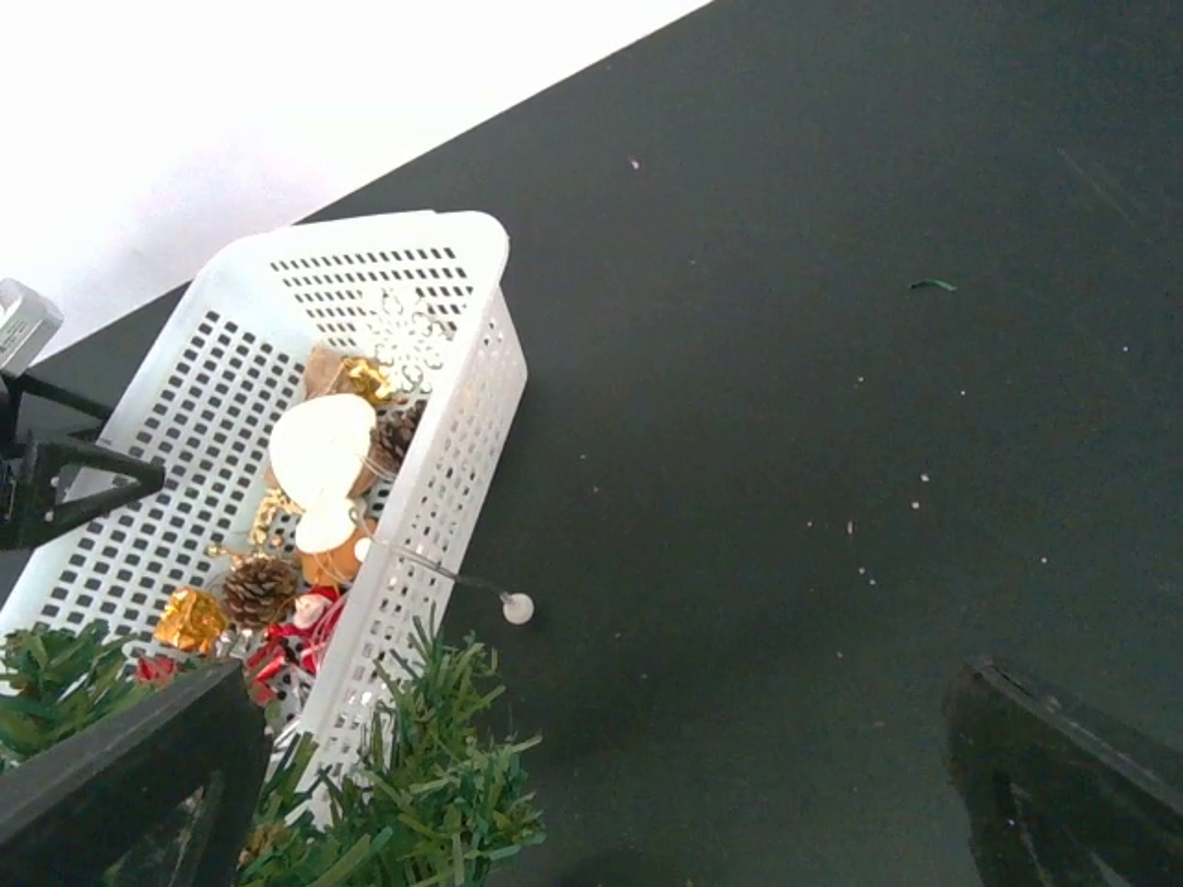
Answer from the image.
Horizontal centring check: should the basket near <285, 291> move left or right, with the camera held still?
right
Is the width of the pine cone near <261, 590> larger than 3.8 in? Reply YES or NO.
NO
Would the pine cone have to shift to the right or to the left to be centred horizontally in the shot?
right
